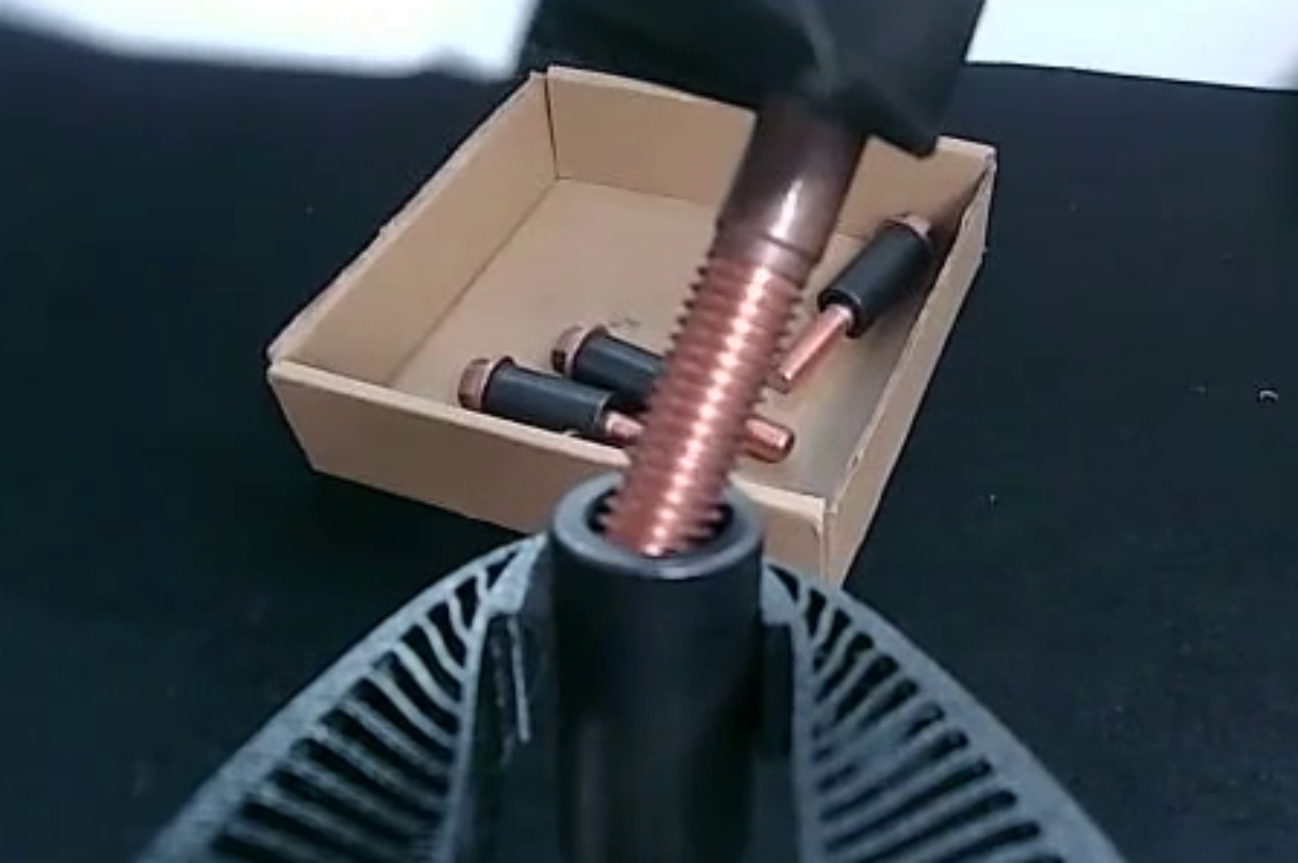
Input: Toward the copper bolt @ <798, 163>: must the cardboard box @ <566, 218> shift left or right in the frame?
[A] left [B] right
Output: [B] right
Input: Measured from the camera, is the copper bolt farther or closer than the cardboard box @ <566, 218>?
[A] closer [B] farther
Output: [A] closer
